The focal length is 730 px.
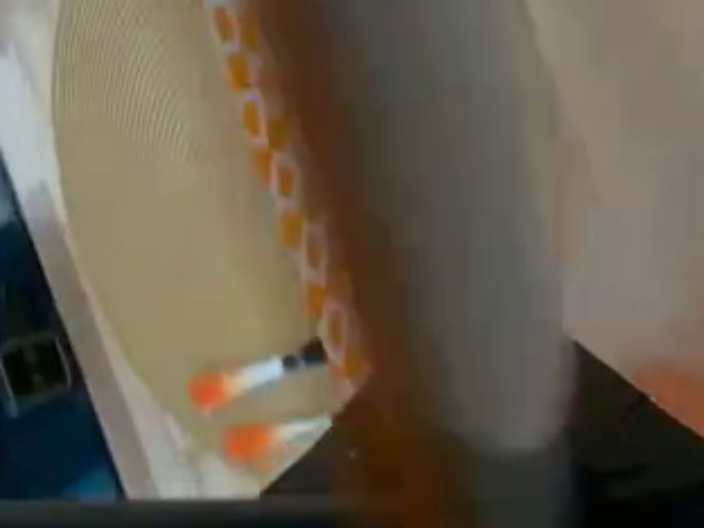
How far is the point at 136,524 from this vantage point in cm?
3.5

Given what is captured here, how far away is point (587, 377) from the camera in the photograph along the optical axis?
8.1 centimetres

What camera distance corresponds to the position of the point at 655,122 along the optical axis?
0.238m

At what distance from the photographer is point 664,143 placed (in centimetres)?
23.8

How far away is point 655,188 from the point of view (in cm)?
24.4

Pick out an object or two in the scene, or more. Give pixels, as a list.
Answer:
- mat [159,240]

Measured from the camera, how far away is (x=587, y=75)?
251 millimetres

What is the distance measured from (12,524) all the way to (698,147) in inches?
9.41

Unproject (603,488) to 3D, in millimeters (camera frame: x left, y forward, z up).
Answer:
(-20, 58, -18)

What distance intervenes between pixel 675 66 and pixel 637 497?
0.692 ft

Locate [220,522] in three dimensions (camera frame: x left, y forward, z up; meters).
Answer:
(0.006, 0.035, -0.012)

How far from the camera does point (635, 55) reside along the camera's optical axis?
0.238m

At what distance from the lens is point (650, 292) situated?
0.834ft
